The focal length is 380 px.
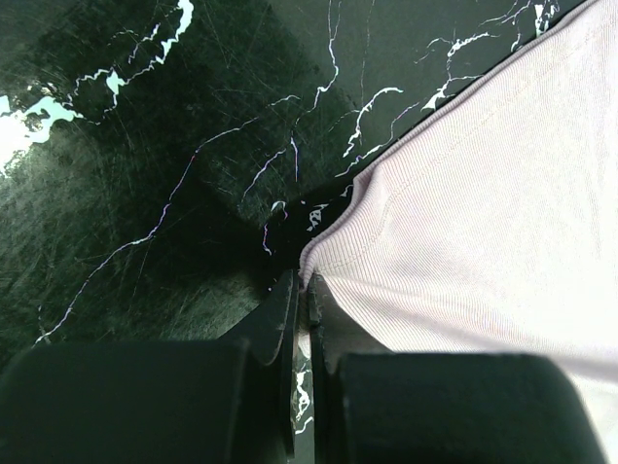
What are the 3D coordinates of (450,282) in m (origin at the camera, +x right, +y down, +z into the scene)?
(0.075, 0.027, 0.200)

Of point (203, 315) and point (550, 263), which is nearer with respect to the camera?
point (203, 315)

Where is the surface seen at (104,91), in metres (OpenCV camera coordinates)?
(-0.064, -0.044, 0.119)

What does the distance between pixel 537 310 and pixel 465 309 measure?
69mm

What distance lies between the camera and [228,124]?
0.138m

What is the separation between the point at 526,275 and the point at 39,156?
9.78 inches

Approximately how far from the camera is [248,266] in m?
0.155

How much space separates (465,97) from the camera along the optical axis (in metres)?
0.184

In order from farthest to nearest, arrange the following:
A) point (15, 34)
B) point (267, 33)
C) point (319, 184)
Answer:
point (319, 184), point (267, 33), point (15, 34)

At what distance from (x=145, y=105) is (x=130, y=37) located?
2.0cm

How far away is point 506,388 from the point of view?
31mm

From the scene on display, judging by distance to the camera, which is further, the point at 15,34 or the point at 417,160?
the point at 417,160

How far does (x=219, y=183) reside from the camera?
0.141 meters

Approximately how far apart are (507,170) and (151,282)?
186mm

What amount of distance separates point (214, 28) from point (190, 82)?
0.78 inches

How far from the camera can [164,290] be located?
0.466ft

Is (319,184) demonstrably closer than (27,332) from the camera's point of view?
No

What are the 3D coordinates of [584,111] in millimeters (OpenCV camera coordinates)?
(162, -71, 221)

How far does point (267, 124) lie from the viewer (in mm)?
144

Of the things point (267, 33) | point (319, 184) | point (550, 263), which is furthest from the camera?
point (550, 263)

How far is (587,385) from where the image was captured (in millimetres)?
290

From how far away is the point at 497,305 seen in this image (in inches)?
8.79

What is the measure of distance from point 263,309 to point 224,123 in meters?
0.072
